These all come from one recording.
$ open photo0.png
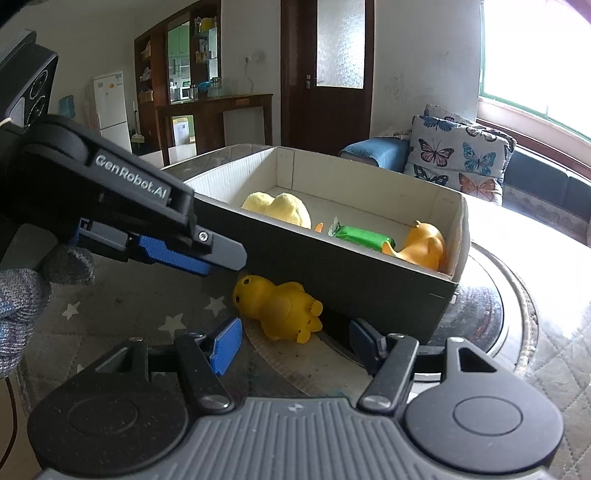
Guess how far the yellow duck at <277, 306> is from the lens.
~19.1 cm.

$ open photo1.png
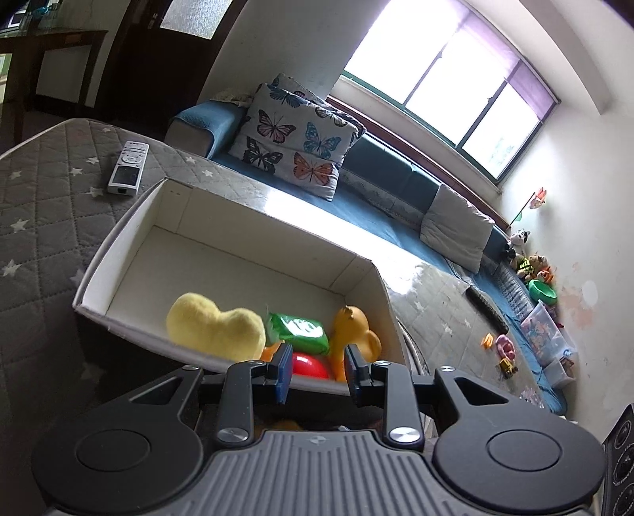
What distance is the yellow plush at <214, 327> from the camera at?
~20.7 cm.

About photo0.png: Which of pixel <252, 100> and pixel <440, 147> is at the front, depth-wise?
Pixel <440, 147>.

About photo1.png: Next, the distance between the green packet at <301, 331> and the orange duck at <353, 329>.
~5.7 cm.

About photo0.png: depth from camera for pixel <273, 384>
~17.2 cm.

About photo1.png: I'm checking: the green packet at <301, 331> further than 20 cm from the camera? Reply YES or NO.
YES.

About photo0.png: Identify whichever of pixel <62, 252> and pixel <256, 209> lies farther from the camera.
Pixel <256, 209>.

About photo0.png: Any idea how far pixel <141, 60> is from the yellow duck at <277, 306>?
~511.4 cm.

